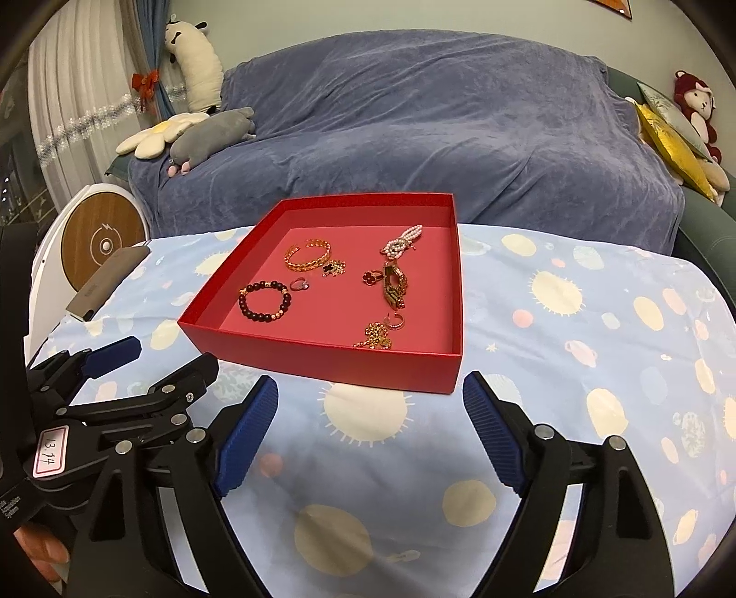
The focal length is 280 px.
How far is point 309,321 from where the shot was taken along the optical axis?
0.883ft

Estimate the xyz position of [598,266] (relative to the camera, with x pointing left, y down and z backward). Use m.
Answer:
(-0.299, -0.043, -0.277)

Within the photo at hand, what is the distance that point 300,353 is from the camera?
19.5 cm

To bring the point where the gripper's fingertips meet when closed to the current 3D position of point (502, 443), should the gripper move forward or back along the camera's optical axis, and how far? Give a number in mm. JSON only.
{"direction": "back", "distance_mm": 56}

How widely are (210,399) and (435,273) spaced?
0.25m

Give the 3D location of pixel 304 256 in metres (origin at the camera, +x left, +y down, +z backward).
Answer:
(0.081, -0.054, -0.352)

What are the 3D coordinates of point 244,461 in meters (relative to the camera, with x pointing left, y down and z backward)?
(0.039, 0.052, -0.073)

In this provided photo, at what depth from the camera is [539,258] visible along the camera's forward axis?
0.30m

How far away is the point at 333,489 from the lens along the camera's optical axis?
15.5cm

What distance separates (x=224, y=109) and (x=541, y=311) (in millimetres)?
1750

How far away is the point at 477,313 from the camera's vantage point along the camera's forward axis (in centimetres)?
24.8

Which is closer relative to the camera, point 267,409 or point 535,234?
point 267,409

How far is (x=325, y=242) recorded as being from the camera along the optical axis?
1.159ft

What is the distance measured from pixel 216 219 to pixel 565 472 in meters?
1.11

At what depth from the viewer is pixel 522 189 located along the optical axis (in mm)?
654

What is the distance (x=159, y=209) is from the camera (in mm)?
935

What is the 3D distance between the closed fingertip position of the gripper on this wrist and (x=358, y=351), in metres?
0.05

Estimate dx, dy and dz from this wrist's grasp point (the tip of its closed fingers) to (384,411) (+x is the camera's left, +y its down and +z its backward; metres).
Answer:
(-0.011, 0.045, -0.066)

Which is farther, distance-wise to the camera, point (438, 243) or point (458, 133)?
point (458, 133)

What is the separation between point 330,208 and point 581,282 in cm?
33.8

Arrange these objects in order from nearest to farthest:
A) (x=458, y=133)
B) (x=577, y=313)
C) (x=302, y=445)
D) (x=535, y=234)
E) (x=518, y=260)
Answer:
(x=302, y=445), (x=577, y=313), (x=518, y=260), (x=535, y=234), (x=458, y=133)

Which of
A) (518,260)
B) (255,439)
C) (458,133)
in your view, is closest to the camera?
(255,439)

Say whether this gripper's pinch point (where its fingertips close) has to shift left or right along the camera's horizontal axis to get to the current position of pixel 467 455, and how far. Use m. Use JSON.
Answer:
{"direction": "right", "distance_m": 0.066}

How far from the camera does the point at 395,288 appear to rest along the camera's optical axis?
0.27m

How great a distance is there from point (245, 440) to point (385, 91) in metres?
1.20

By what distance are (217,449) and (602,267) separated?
0.41 metres

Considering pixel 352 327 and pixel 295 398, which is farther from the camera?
pixel 352 327
